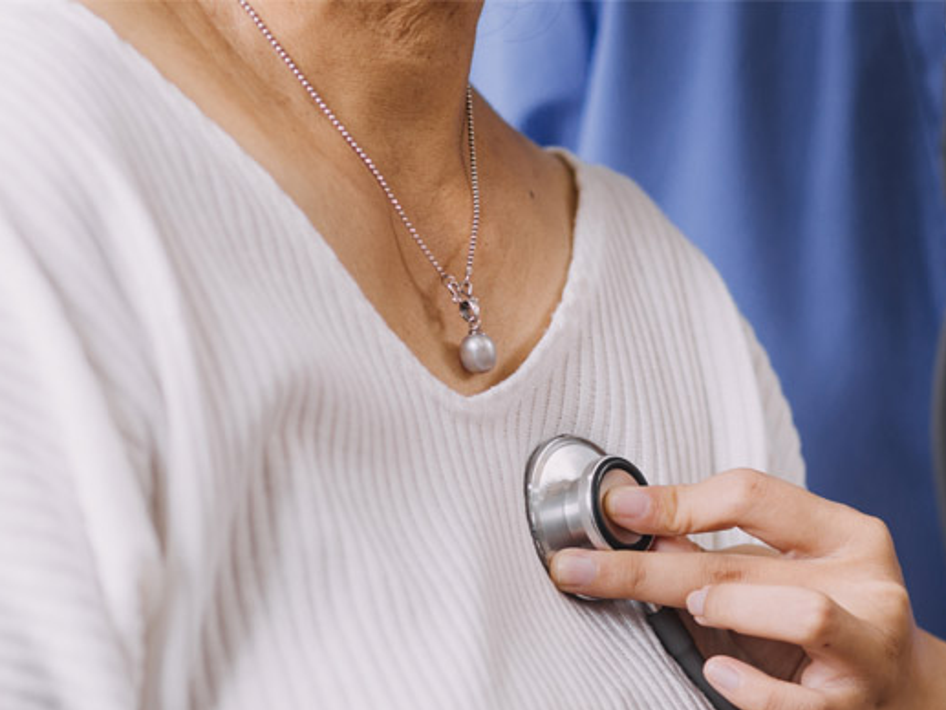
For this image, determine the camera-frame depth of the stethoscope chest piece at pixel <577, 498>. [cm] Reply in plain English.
The distance from the camera to the stethoscope chest piece at pixel <577, 498> is 69.2 centimetres.
